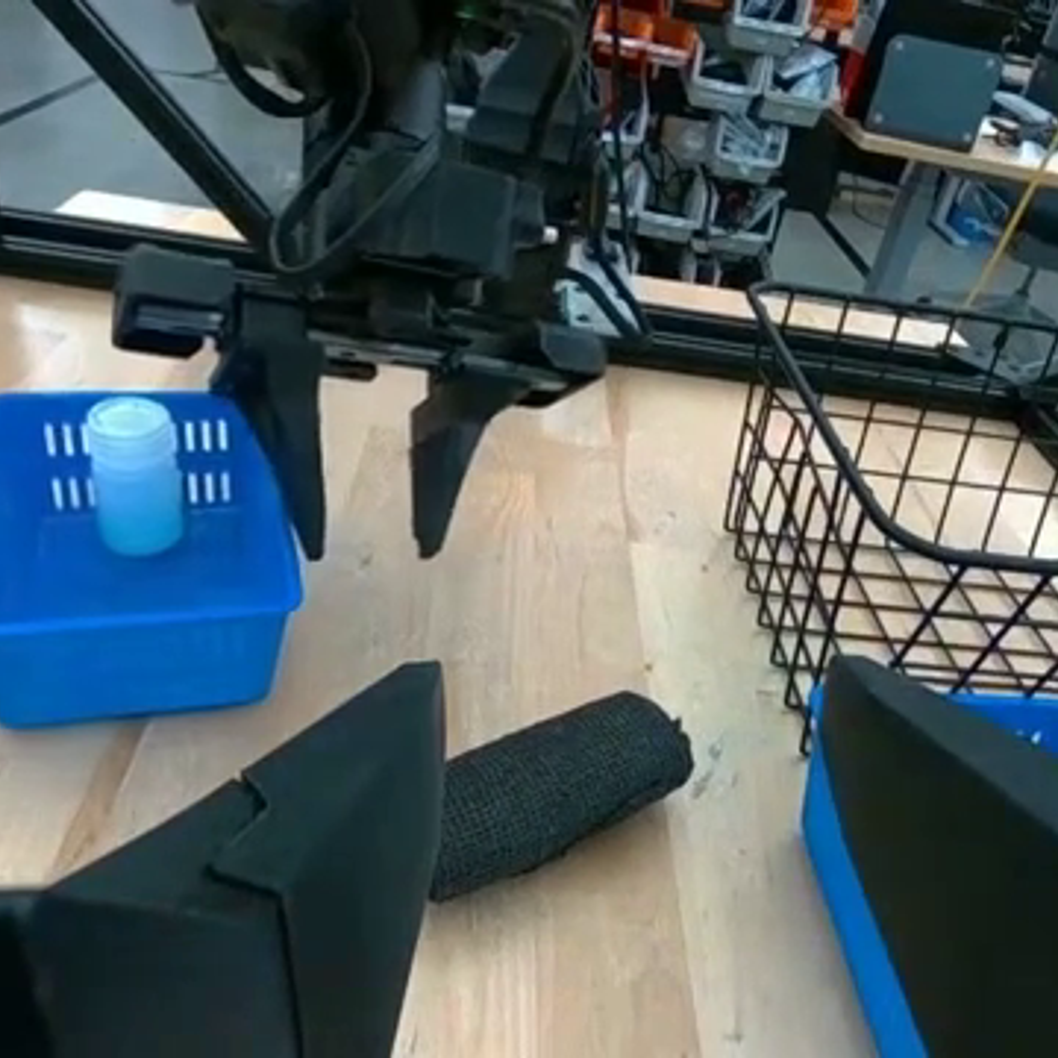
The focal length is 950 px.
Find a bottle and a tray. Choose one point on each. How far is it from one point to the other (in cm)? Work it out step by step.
Bottle: pixel (130, 480), depth ≈ 38.5 cm
Tray: pixel (36, 648), depth ≈ 29.4 cm
Offset across the image ≈ 5.8 cm
Depth offset = 38.5 − 29.4 = 9.1 cm
Total distance = √(offset across the image² + depth offset²) = √(5.8² + 9.1²) = 10.8 cm
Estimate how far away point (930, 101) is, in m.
1.892
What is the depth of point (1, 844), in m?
0.290
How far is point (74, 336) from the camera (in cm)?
56.2
